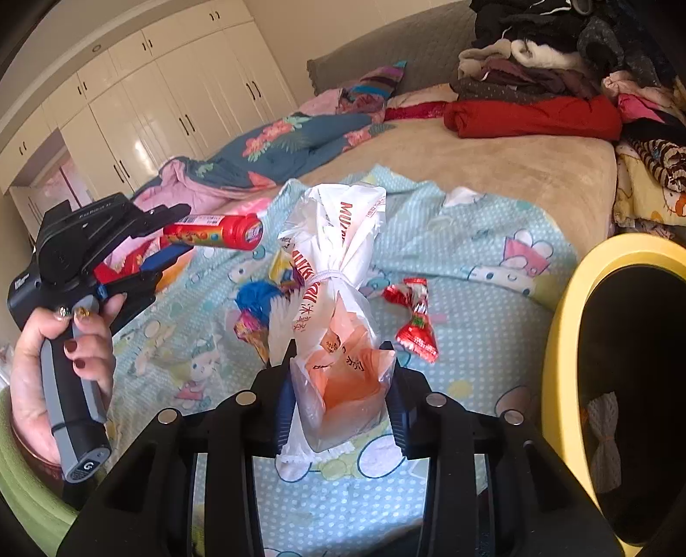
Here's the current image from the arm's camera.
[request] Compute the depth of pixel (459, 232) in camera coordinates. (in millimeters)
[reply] 269
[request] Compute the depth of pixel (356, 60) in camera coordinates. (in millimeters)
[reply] 1380
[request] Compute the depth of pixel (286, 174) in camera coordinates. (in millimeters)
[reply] 818
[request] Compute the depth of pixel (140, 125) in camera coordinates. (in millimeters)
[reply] 1697
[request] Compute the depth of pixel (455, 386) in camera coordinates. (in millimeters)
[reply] 162
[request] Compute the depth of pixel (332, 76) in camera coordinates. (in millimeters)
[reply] 1630
